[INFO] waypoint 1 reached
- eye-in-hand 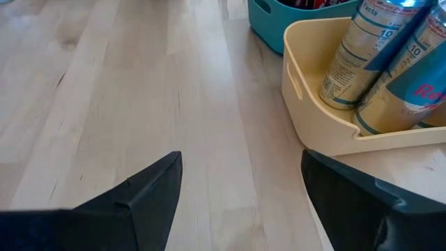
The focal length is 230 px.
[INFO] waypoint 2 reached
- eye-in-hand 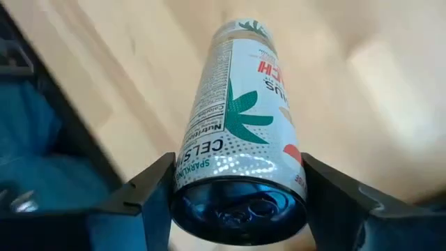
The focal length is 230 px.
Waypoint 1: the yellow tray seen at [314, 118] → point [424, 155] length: 147 mm.
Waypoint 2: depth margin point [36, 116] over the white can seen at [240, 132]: 259 mm.
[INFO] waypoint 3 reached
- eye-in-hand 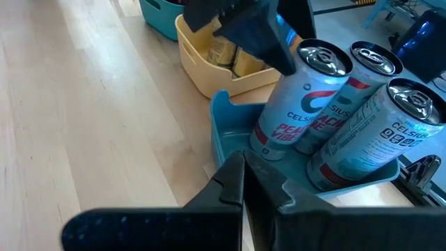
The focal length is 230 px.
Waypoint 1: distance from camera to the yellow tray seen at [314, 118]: 200 mm.
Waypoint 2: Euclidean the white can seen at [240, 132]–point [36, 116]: 389 mm.
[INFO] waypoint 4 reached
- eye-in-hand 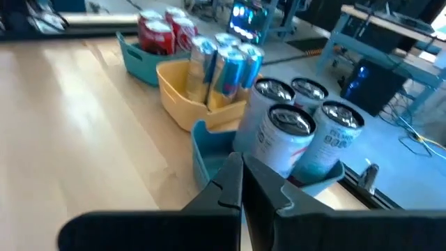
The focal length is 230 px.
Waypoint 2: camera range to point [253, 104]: 95 mm.
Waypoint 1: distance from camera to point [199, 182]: 227 mm.
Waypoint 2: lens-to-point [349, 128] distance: 266 mm.
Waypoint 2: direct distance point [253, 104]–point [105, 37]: 290 mm.
